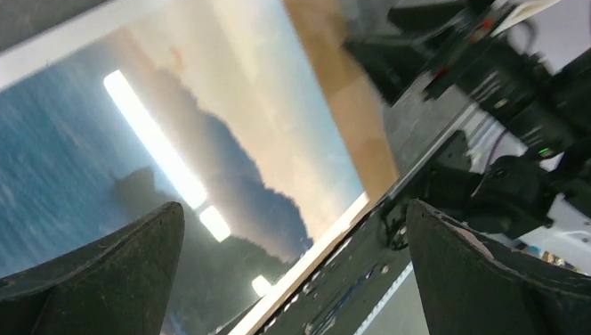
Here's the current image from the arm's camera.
Prompt: What's the depth of the surface at <272, 112> in this frame?
A. 8.7 in B. 21.8 in C. 13.8 in
Response: C. 13.8 in

Prompt: For this image, determine the depth of the surface at <558, 114>.
A. 12.3 in B. 3.0 in C. 6.0 in
Response: A. 12.3 in

Prompt: What's the depth of the surface at <386, 163> in this frame?
A. 80.9 in B. 38.4 in C. 8.7 in D. 18.3 in
Response: D. 18.3 in

Prompt: Give the depth of the surface at <125, 33> relative to the camera.
A. 7.1 in B. 3.3 in C. 4.8 in D. 10.4 in
Response: D. 10.4 in

